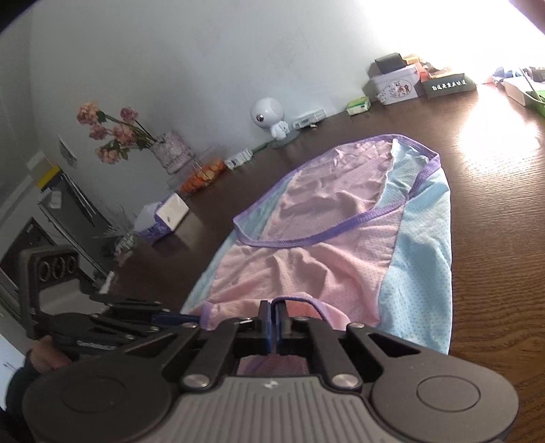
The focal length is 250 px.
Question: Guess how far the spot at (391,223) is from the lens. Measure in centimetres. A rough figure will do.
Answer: 20

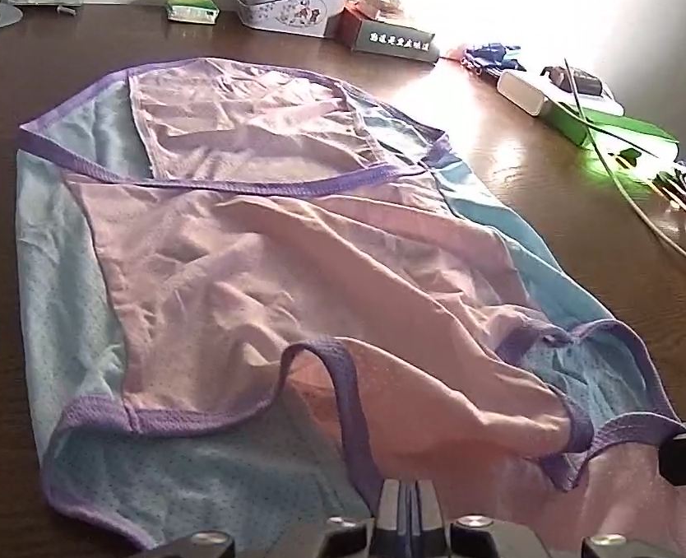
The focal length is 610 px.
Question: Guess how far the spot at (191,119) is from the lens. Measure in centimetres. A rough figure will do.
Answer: 39

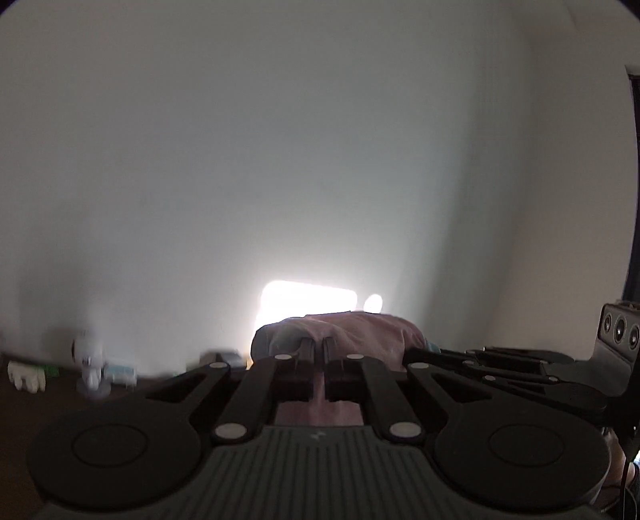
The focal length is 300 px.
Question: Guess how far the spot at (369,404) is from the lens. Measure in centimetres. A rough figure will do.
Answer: 8

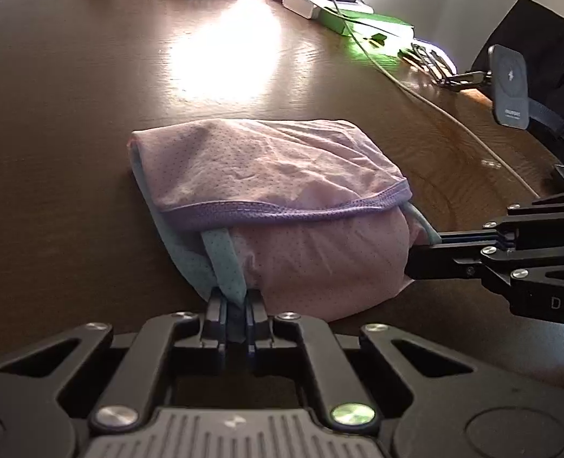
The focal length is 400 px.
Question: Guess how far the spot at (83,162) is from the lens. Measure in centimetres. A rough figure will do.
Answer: 21

